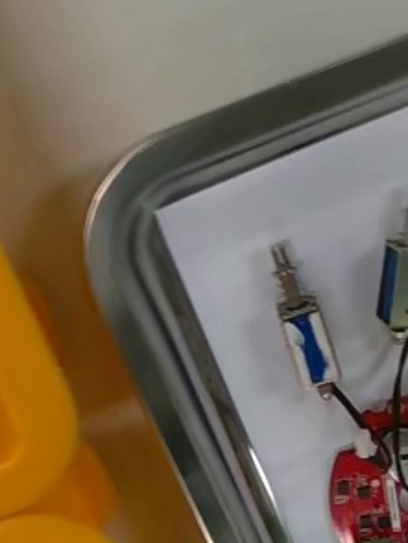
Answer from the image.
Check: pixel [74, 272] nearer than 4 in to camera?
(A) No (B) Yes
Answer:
A
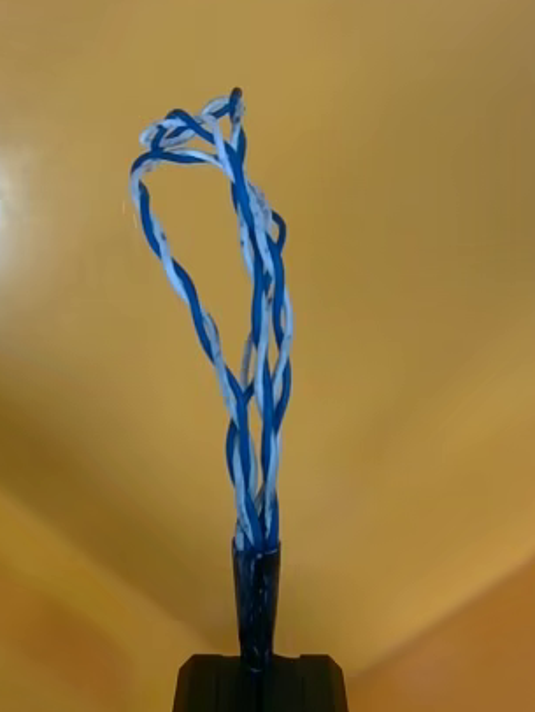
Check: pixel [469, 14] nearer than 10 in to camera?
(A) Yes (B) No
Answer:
A
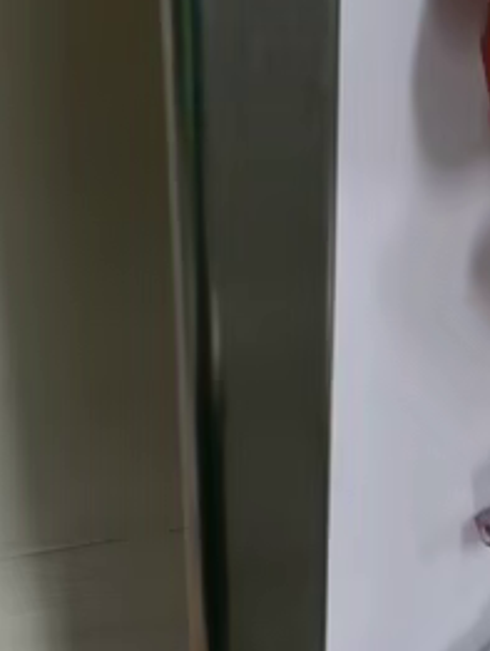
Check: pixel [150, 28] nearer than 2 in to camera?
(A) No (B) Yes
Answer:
A
